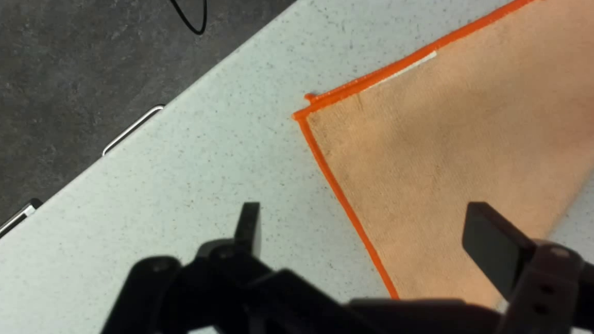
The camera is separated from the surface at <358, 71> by 26 centimeters.
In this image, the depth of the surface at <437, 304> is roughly 10 centimeters.
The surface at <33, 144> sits 138 centimeters from the camera.
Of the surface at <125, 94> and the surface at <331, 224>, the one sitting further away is the surface at <125, 94>.
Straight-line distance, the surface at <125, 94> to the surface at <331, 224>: 117 centimeters.
